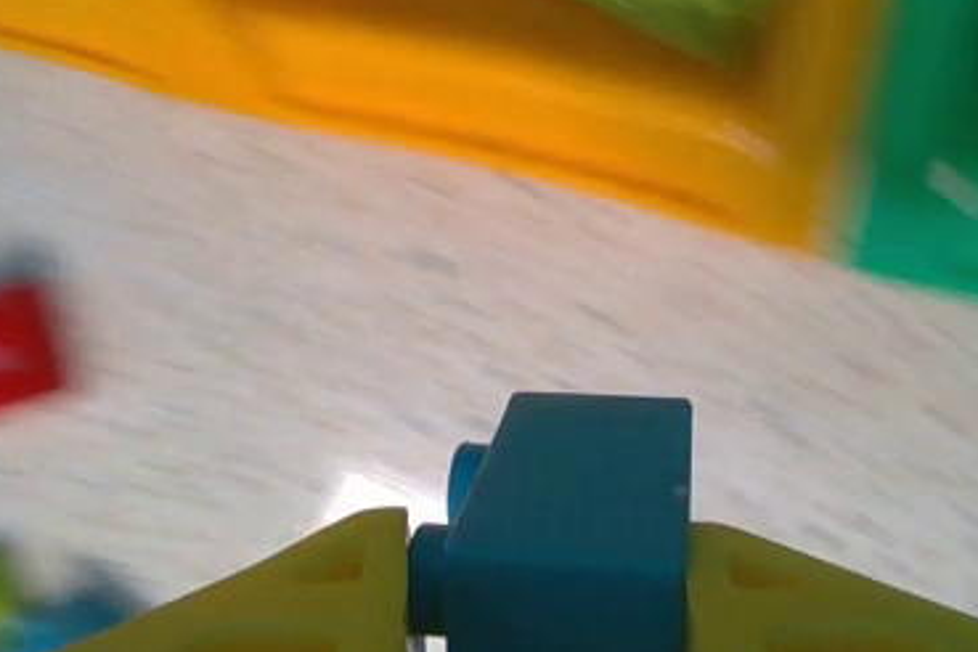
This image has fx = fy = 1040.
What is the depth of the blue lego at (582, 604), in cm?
7.7
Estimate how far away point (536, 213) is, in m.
0.219
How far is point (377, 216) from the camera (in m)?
0.232
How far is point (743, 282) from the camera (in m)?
0.204
